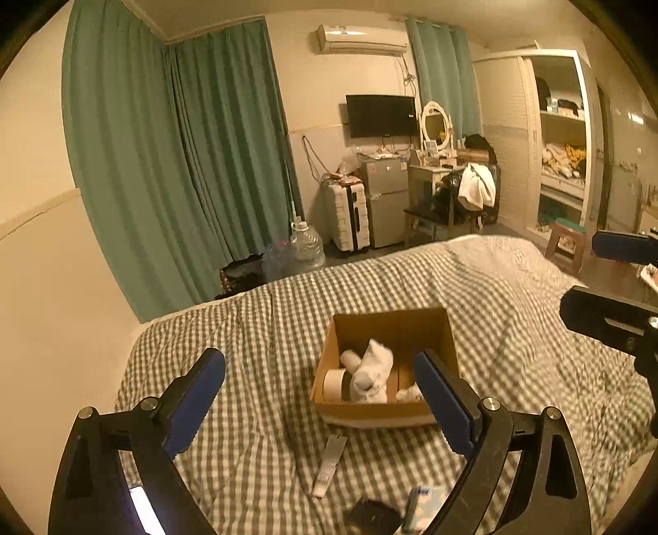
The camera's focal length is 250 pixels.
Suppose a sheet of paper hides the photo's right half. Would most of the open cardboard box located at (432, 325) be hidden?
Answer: yes
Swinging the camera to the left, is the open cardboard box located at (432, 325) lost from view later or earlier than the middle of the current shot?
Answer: earlier
